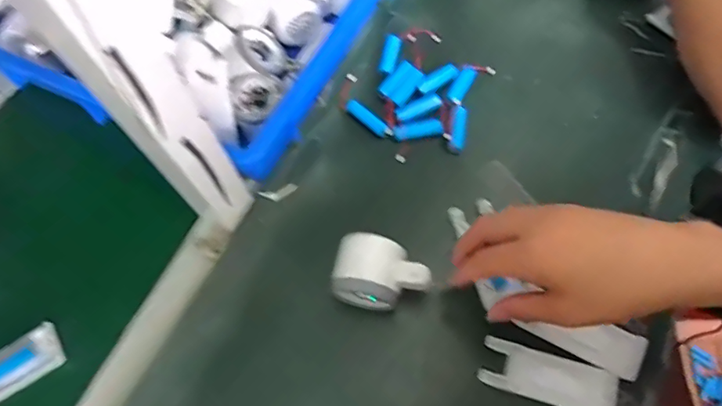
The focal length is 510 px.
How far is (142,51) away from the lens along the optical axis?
30.1cm

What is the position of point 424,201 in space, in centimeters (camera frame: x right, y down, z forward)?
(6.6, -0.2, 53.3)

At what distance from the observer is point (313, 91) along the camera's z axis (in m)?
0.544

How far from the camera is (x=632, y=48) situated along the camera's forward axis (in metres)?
0.597

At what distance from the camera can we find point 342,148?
1.766 ft

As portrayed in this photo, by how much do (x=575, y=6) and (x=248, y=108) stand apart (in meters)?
0.423

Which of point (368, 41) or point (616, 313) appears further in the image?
point (368, 41)

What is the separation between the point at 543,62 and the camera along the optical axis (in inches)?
23.10

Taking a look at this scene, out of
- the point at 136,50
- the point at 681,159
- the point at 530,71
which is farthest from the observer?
the point at 530,71

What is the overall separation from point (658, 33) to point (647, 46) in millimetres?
19

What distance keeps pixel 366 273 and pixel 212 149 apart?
0.536ft

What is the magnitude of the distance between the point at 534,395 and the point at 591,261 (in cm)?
16.9

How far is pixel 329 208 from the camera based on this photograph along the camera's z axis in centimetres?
53.0

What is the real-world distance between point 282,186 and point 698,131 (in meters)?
0.438

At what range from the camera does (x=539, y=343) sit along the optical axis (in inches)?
17.63

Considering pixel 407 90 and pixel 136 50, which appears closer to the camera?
pixel 136 50

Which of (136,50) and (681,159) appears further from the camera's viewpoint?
(681,159)

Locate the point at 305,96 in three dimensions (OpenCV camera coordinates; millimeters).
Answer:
(-58, -111, 533)

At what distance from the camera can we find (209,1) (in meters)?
0.549

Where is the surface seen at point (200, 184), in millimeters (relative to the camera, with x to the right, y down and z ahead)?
(-131, -15, 419)

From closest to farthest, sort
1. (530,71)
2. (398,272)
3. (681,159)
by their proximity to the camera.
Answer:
(398,272) → (681,159) → (530,71)

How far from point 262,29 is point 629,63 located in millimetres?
425

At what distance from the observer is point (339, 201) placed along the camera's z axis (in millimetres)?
531
